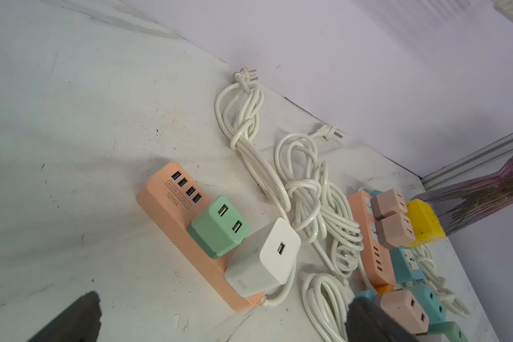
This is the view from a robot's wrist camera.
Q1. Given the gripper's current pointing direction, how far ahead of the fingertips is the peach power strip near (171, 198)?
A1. 15.4 cm

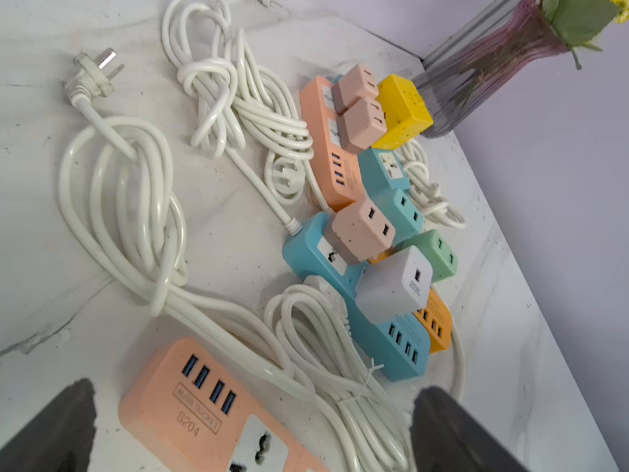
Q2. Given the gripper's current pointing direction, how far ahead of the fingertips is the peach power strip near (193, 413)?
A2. 8.2 cm

